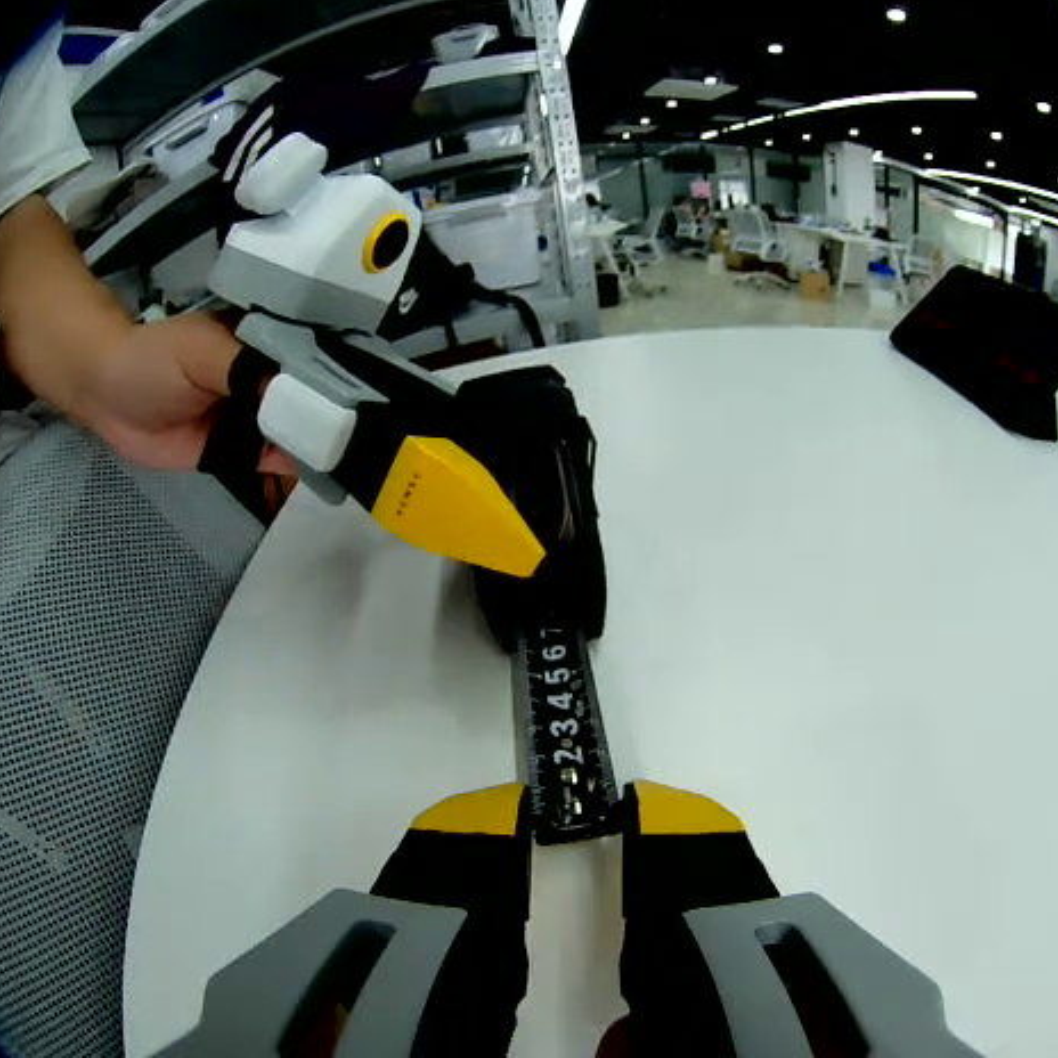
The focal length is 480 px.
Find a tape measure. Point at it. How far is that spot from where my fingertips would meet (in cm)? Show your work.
Where the fingertips would meet: pixel (594, 765), depth ≈ 12.5 cm
Tape measure: pixel (568, 762), depth ≈ 11.8 cm
Forward = object depth - fingertip depth = 11.8 - 12.5 = -0.7 cm
Right of the fingertips ≈ -0.7 cm
Down from the fingertips ≈ -0.5 cm
Total distance = √(forward² + right² + down²) = √((-0.7)² + (-0.7)² + (-0.5)²) = 1.1 cm
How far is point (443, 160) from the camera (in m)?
1.61
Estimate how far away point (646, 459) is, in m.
0.28
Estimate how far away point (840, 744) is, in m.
0.13
